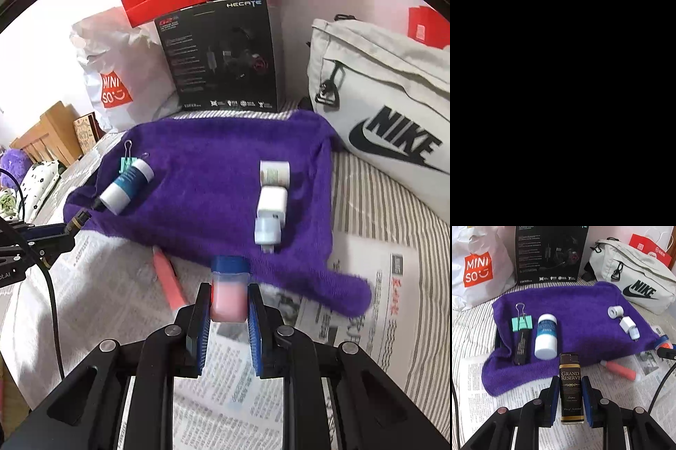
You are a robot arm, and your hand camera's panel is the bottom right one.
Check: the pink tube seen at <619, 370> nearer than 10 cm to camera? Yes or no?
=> No
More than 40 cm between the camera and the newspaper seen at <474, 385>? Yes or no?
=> No
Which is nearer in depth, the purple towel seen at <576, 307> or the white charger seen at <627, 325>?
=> The white charger is nearer the lens.
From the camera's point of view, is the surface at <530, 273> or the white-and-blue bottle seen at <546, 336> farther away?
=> That's the surface at <530, 273>.
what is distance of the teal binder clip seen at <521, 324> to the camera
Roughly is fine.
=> 0.22 m, roughly.
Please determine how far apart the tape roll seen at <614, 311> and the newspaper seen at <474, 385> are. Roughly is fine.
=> It comes to 0.34 m.
